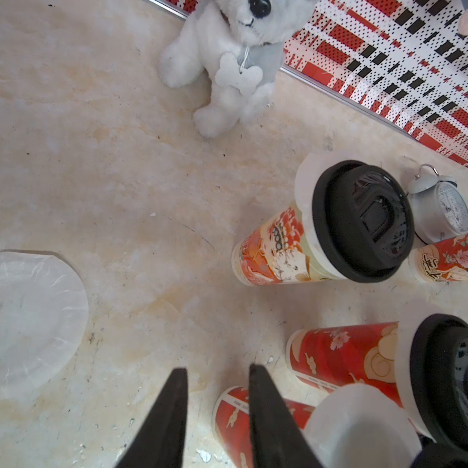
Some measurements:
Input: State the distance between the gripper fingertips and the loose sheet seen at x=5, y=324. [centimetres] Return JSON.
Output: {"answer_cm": 23.6}
